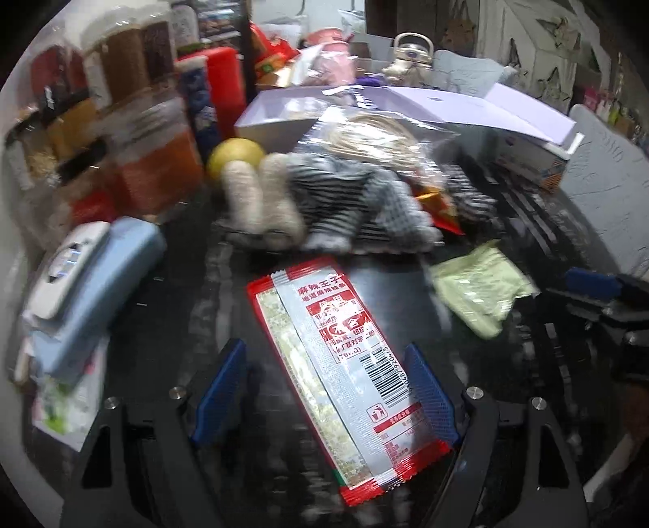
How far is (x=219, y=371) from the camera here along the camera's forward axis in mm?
85

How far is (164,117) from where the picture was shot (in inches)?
5.79

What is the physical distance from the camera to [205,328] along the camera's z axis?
0.455ft

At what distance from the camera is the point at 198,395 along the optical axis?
69 mm

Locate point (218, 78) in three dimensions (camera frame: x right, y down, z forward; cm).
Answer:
(-13.0, -24.2, 21.6)

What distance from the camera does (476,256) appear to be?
0.155 meters

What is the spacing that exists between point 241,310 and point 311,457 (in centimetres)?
9.4

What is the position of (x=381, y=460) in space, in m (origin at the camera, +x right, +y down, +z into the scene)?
(0.027, 0.087, 0.091)

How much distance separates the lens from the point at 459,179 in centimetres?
20.1

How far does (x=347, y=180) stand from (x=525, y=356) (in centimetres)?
16.2

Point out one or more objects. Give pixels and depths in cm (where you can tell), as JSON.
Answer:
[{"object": "yellow fruit", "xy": [235, 156]}, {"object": "red-and-silver snack packet", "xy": [336, 382], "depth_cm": 11.7}, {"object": "checked cloth doll", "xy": [357, 207], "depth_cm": 15.2}, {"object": "pale green pouch", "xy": [482, 293], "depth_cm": 13.5}]

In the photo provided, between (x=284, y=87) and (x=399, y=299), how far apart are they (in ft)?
1.401

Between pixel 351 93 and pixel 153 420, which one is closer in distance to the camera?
pixel 153 420

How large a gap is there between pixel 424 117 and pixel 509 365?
286 millimetres

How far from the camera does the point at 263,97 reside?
34.0cm

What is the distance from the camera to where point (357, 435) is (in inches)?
3.93

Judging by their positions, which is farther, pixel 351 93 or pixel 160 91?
pixel 351 93

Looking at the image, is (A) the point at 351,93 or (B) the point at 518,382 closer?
(B) the point at 518,382
